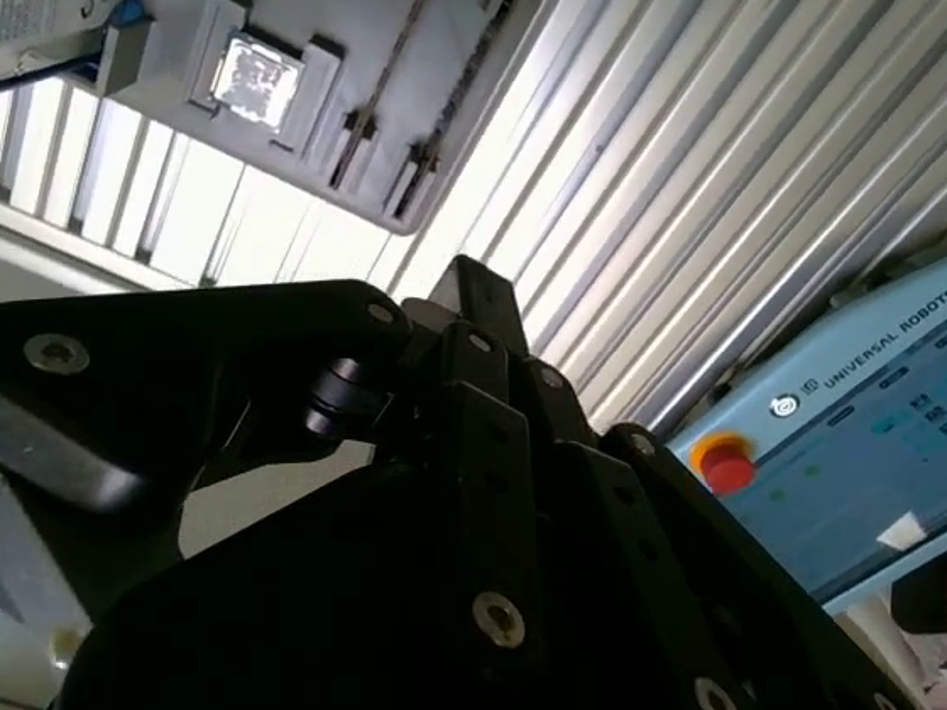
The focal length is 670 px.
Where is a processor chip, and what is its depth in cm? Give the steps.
Position in the image: (256, 87)
Edges: (220, 65), (293, 98)
Size in the image = √((293 − 220)² + (98 − 65)²) = 80 px
Physical size ≈ 3.7 cm
Depth = focal length × physical size ÷ size in the image = 670 × 3.7 ÷ 80 = 31.0 cm
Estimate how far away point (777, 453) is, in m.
0.415
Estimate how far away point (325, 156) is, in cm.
34.5
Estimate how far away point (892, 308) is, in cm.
35.7
